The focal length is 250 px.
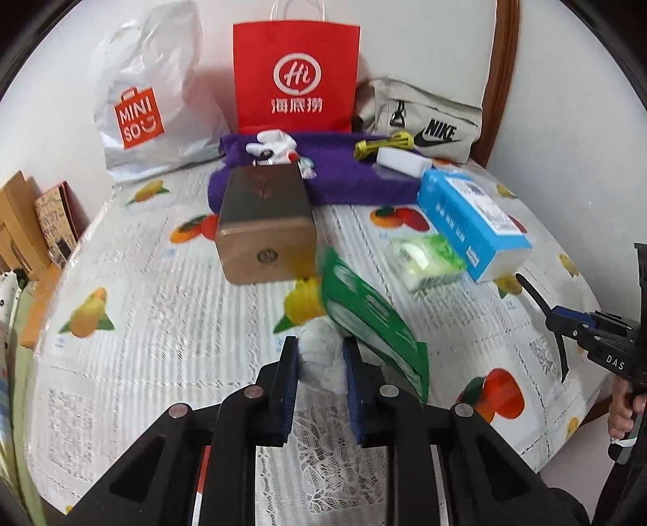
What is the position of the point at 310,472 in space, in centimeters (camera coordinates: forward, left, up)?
(12.6, 0.6, -12.3)

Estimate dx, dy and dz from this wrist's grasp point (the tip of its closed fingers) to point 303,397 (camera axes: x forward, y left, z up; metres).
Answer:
(0.029, 0.011, -0.046)

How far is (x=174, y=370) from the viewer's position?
0.524 ft

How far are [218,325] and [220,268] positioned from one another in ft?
0.22

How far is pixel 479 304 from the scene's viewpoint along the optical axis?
221 mm

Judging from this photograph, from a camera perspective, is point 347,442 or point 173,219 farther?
point 173,219

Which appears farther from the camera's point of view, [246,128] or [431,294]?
[246,128]

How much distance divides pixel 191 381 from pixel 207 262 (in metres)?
0.12

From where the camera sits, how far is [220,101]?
0.37m

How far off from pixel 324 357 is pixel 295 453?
0.08 metres

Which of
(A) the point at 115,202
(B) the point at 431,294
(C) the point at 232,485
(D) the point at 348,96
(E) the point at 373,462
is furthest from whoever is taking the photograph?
(D) the point at 348,96

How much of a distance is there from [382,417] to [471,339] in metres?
0.17

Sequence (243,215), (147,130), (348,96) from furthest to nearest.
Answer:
(348,96) > (147,130) > (243,215)

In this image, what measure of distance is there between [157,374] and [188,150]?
36.6 cm

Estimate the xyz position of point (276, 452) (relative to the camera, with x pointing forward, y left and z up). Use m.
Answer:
(0.133, 0.028, -0.112)

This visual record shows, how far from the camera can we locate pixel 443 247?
0.807 ft

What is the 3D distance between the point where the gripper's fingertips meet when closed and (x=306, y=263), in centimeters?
9.9

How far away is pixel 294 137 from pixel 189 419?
46.4 centimetres

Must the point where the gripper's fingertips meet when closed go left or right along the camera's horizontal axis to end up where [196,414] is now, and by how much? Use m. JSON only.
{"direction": "left", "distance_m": 0.040}

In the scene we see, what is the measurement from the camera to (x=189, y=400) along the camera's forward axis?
147 mm

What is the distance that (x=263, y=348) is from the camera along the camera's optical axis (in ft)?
0.59

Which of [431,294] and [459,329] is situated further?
[431,294]

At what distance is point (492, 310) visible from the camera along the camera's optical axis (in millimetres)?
217

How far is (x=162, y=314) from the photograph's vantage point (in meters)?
0.19

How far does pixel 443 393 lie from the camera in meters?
0.16

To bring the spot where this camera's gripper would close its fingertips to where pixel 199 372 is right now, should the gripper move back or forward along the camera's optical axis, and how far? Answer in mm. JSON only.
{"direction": "forward", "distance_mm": 31}

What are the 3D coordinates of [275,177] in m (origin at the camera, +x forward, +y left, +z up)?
(0.229, 0.044, 0.103)
